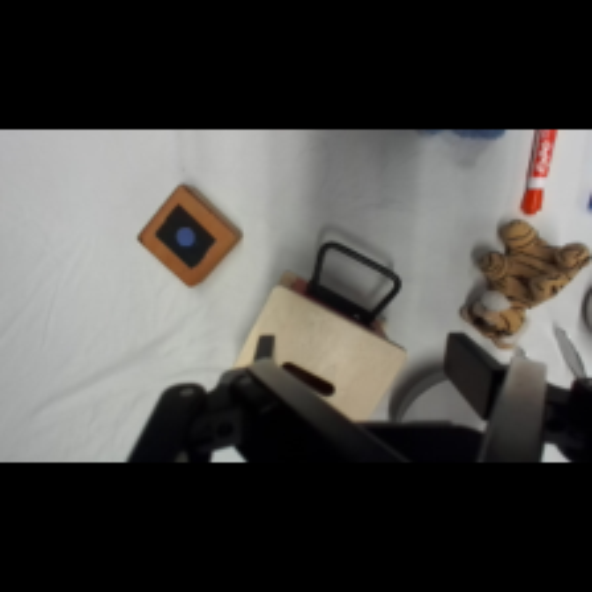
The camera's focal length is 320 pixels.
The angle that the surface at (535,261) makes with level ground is 47 degrees.
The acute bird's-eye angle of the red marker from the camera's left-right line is 88 degrees.
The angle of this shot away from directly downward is 13 degrees.
